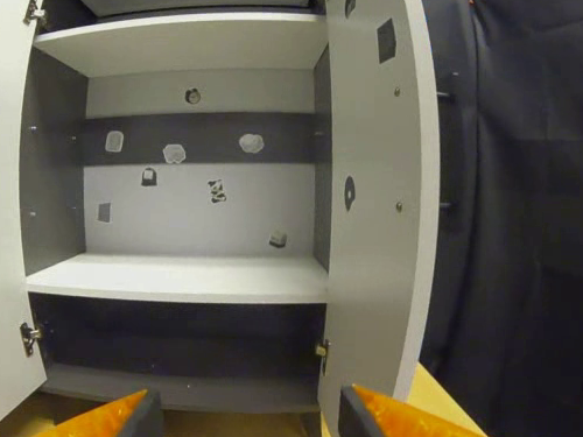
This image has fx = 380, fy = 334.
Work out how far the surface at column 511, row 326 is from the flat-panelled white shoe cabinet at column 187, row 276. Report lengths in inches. 36.4
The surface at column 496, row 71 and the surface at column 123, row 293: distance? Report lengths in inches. 48.0
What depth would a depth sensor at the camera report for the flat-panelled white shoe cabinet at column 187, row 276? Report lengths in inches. 22.2
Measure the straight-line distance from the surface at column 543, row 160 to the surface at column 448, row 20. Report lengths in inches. 24.5
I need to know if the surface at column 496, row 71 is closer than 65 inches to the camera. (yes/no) Yes
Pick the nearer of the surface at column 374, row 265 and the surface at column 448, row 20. surface at column 374, row 265
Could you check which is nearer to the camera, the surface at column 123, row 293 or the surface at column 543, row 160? surface at column 123, row 293
